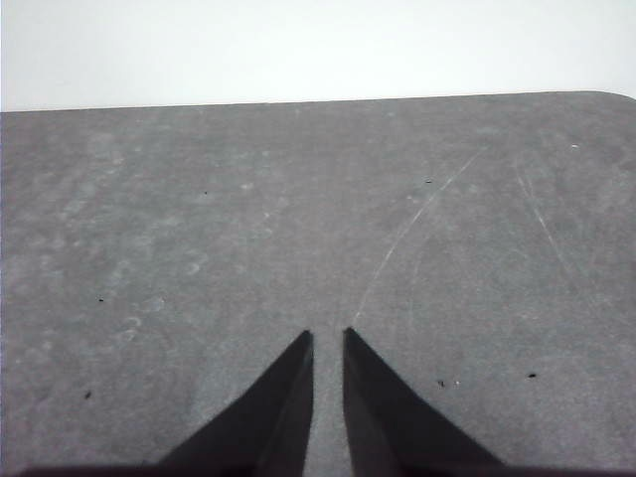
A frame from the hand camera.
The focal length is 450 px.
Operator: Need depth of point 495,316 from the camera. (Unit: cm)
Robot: Its depth is about 30.1 centimeters.
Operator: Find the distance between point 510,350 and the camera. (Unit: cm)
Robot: Around 27.7 centimeters.
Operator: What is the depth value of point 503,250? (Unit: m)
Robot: 0.365 meters, roughly.
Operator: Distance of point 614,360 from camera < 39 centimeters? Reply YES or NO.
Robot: YES.
